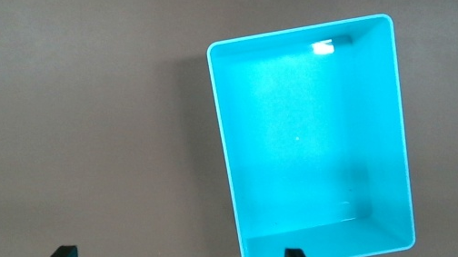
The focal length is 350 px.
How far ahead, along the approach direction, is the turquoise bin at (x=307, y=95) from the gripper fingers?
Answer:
0.396 meters or so.
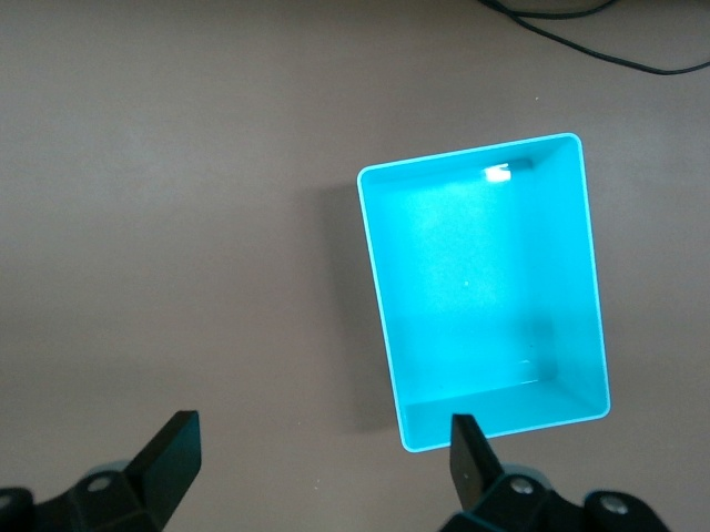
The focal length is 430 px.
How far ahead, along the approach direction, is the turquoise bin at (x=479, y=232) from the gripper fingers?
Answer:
0.400 meters or so.
